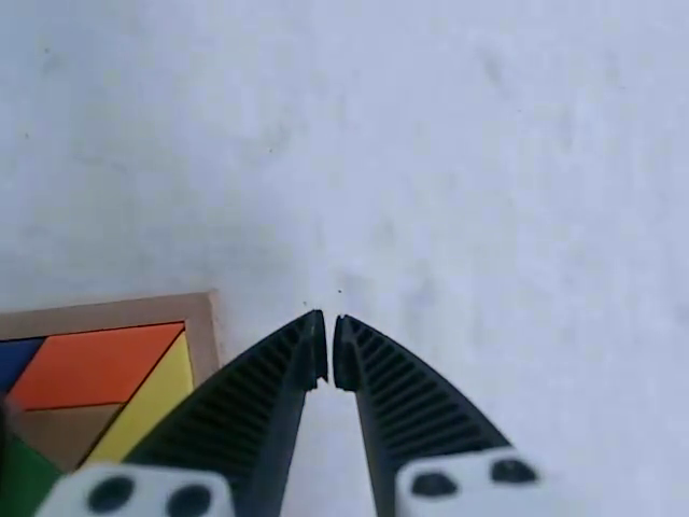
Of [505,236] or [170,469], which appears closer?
[170,469]

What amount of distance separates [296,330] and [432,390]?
0.038m

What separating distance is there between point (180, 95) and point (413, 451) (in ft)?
0.434

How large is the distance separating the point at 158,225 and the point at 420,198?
0.289ft

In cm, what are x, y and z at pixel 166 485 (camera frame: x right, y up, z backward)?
(-2.9, -3.4, -7.3)

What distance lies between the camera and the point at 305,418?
0.557 feet

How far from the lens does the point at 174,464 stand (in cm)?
7.9

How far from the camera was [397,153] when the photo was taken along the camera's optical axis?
156 mm

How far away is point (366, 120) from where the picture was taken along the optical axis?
0.156 meters

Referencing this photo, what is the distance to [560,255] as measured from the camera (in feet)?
0.517

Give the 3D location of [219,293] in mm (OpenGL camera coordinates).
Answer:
(-47, -12, -166)

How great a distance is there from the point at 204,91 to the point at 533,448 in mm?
163

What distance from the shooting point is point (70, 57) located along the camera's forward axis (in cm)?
16.0

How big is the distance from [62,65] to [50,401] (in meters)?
0.112

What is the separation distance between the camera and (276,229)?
0.531ft

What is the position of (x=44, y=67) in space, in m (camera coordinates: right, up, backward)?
(-0.103, 0.063, -0.161)

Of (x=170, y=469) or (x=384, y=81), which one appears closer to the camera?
(x=170, y=469)

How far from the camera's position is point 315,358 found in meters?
0.123

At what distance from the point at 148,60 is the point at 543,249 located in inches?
5.58

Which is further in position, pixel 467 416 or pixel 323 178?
pixel 323 178

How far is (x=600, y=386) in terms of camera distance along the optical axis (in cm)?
16.2
